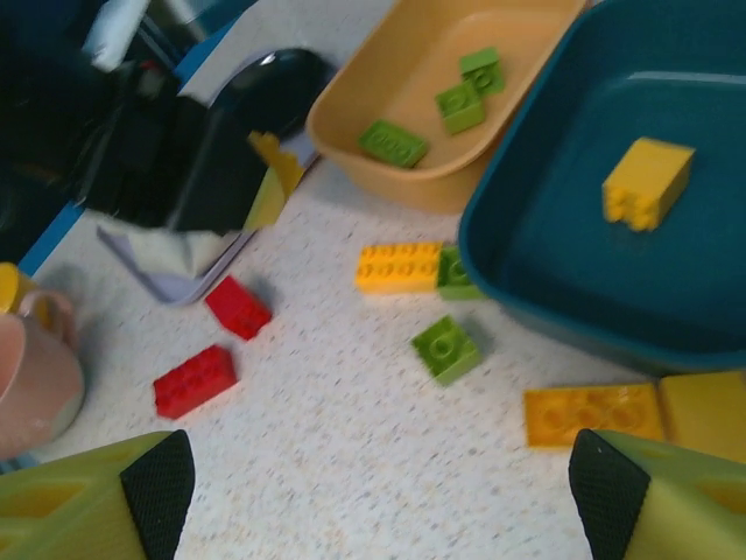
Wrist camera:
Prompt: Which way should the camera pan to push the yellow cube at (648, 180) out of the frame as quickly as possible: left or right?
A: right B: left
Response: B

Prompt: If the yellow cube at (648, 180) were pushed toward the left edge of the photo, would it get horizontally farther from the pink mug?
A: yes B: no
Response: B

Prompt: In a right-to-left scan of the image, is the pink mug met after or before the midpoint?
A: before B: after
Response: B

